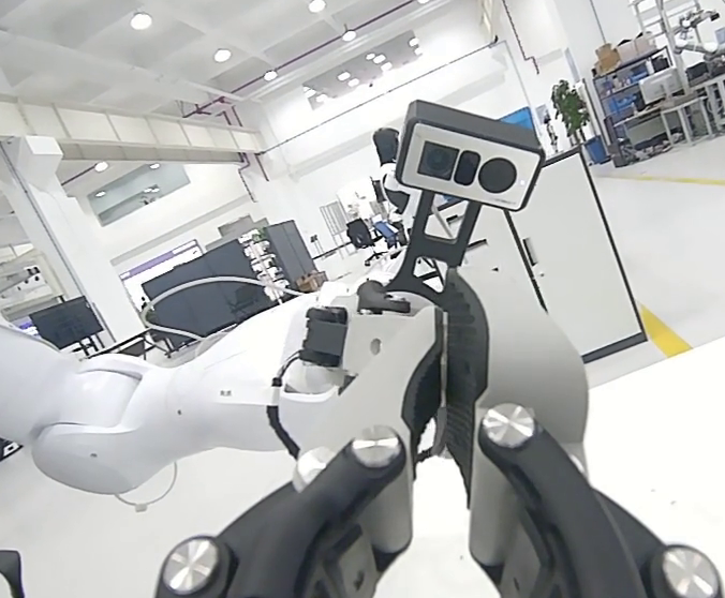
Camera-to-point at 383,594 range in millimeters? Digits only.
451

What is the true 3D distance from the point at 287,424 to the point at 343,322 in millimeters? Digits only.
72

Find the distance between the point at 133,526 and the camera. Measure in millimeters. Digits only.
2860

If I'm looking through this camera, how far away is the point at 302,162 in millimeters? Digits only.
6659

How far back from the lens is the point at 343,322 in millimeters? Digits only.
266

